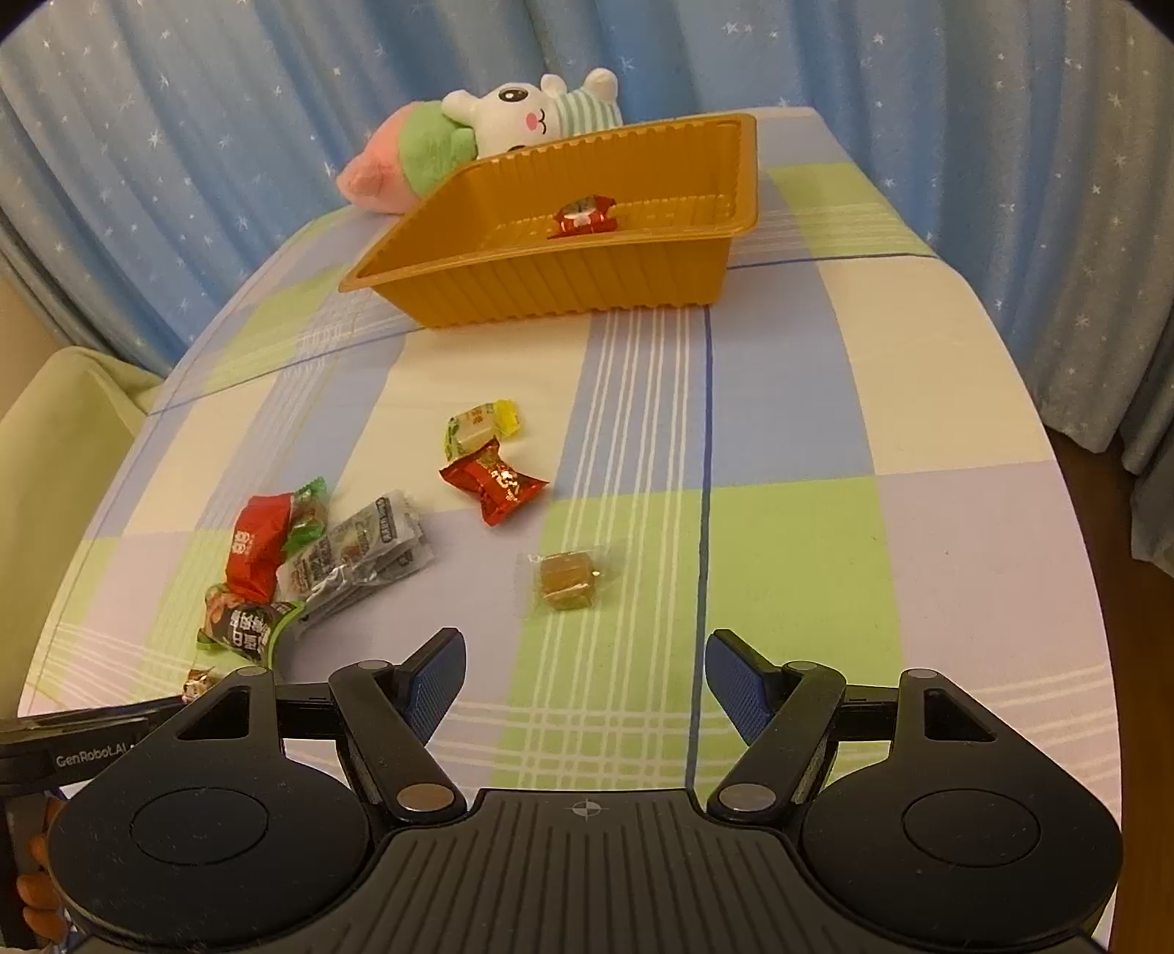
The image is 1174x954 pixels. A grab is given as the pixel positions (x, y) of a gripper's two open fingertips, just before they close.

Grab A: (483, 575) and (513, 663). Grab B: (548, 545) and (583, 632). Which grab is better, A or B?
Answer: B

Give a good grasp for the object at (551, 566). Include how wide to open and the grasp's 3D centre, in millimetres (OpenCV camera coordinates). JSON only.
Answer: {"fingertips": [[525, 589], [624, 577]], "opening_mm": 42, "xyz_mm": [-5, 31, 226]}

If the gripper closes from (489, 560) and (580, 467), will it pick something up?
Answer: No

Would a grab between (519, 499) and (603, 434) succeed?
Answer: No

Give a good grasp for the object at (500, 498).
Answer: [[454, 527], [536, 450]]

